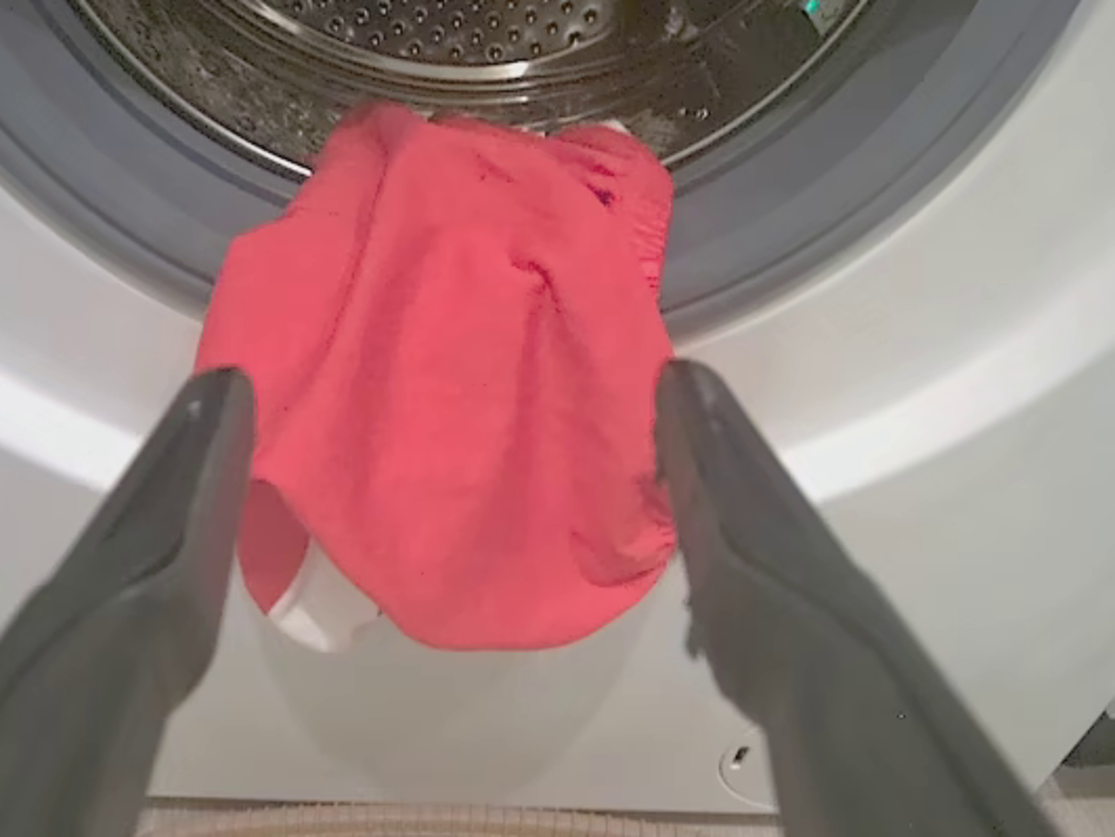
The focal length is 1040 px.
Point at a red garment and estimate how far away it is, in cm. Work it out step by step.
Position in the image: (436, 324)
Endpoints: (434, 122), (434, 645)
Size in pixels = 645 − 122 = 523 px
Actual size ≈ 16.4 cm
Distance = focal length × actual size ÷ size in pixels = 1040 × 16.4 ÷ 523 = 32.6 cm
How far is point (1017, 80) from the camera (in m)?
0.290
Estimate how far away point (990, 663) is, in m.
0.434
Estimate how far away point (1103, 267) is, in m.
0.320
